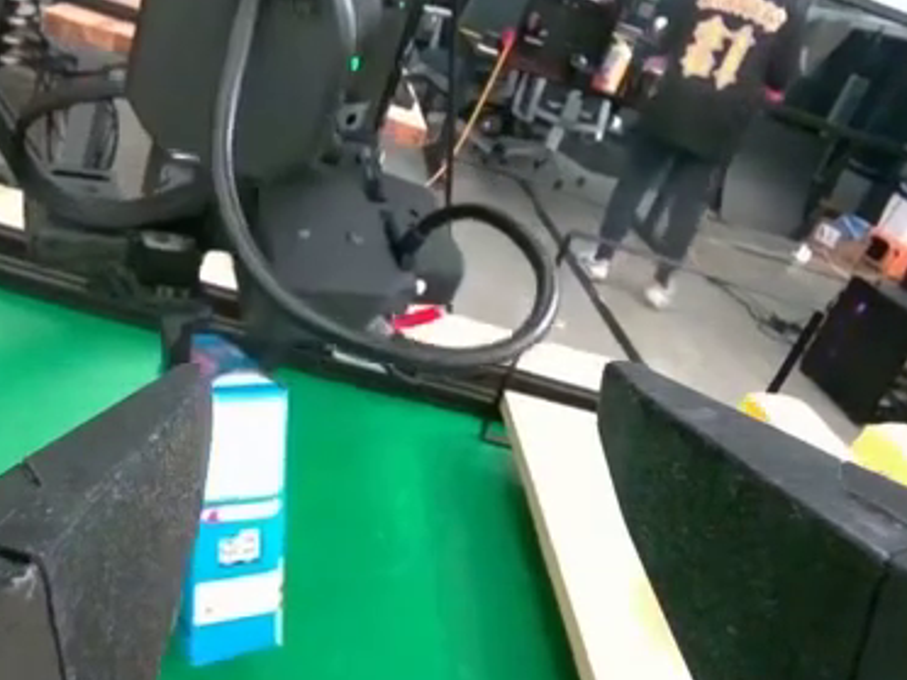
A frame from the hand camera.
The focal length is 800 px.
Prompt: Before grasping the box at <235, 615>, does the gripper need to go left? (yes/no)
Response: Yes.

Prompt: What's the depth to the box at <235, 615> (m)?
Response: About 0.341 m.

Prompt: How far is the box at <235, 615> displaced vertically from the end effector's aim, in the end effector frame (m)?
Response: Just 0.205 m down.

